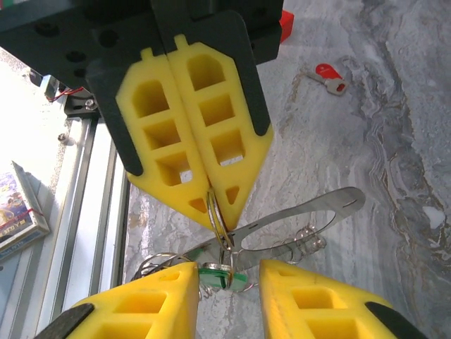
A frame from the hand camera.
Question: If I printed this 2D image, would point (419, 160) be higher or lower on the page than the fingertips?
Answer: Higher

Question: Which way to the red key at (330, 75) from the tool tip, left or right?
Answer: Right

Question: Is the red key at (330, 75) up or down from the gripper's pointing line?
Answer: Up

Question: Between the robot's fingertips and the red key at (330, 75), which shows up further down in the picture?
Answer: The robot's fingertips

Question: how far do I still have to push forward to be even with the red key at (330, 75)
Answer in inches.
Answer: 11.5 inches

